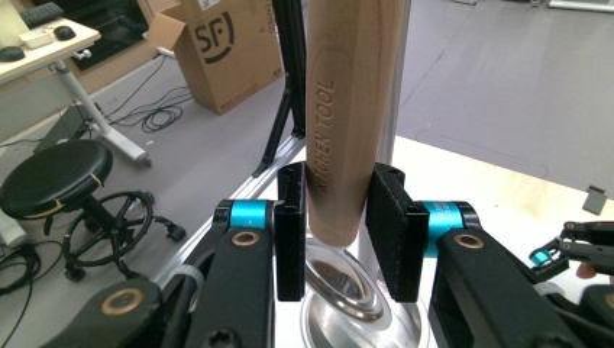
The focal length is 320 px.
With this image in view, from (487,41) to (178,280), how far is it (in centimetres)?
243.8

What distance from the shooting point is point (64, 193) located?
868 millimetres

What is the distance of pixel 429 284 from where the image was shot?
386 millimetres

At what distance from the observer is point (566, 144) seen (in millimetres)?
1352

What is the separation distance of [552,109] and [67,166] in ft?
6.612

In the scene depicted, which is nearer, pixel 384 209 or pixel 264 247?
pixel 264 247

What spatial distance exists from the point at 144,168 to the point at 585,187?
1901 mm

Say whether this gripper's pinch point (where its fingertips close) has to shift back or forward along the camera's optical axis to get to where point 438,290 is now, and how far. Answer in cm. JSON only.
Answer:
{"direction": "back", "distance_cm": 4.0}

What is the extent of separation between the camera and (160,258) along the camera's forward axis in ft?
3.874

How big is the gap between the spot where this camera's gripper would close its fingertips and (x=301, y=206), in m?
0.034

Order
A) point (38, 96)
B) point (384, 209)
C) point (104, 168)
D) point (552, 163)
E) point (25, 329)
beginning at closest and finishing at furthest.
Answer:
point (384, 209) → point (104, 168) → point (25, 329) → point (552, 163) → point (38, 96)

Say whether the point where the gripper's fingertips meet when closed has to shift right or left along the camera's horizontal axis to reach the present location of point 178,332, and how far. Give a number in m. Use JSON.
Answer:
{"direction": "left", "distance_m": 0.031}

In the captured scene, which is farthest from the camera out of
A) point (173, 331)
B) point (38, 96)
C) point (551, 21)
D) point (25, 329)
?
point (551, 21)

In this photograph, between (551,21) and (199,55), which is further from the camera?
(551,21)

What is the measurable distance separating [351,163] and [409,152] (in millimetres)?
499

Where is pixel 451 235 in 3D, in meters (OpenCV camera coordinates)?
(0.033, 0.014, 0.071)

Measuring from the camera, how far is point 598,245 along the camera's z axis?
0.282 m

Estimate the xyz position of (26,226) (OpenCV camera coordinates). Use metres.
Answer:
(-1.228, 0.231, 1.365)

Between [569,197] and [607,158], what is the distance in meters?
1.168

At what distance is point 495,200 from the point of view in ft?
1.534

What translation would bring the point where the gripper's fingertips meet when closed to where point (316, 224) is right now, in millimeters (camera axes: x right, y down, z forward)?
(-6, 12, 8)

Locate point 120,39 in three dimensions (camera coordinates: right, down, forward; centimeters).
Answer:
(-134.3, -96.7, 224.9)

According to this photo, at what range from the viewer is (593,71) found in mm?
1670

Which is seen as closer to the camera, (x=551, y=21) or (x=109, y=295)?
(x=109, y=295)

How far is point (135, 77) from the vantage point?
2211 millimetres

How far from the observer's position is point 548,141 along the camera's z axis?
4.503 feet

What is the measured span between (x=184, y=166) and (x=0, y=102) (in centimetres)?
79.9
